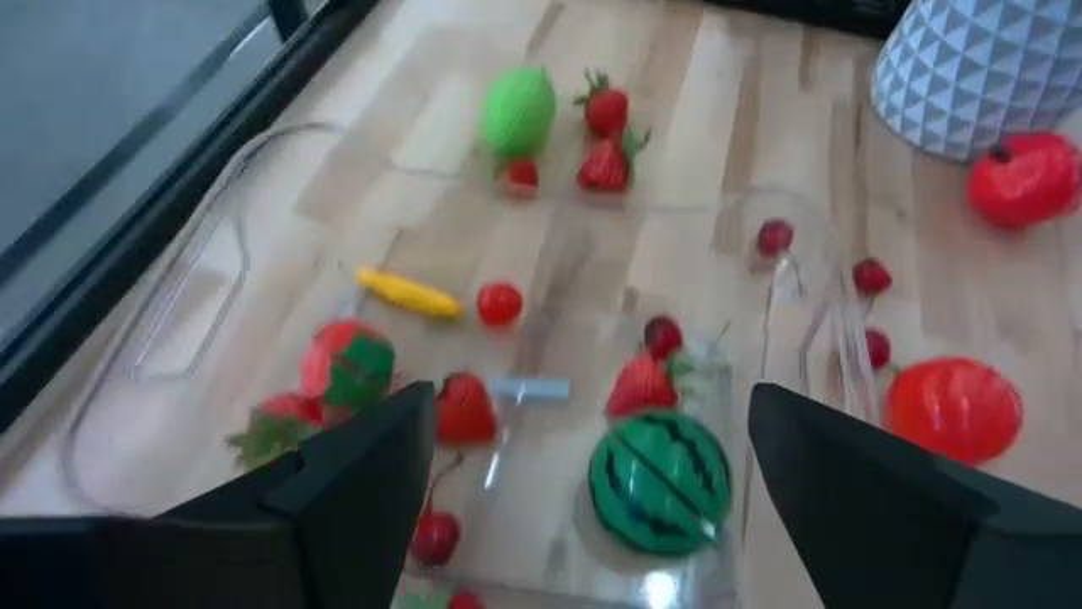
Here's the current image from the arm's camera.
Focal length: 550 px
Question: Jaw opening for the little watermelon at <660, 479>?
Answer: Approximately 5.8 centimeters

Question: So how far away from us is the little watermelon at <660, 479> in this picture?
Answer: Approximately 21.1 centimeters

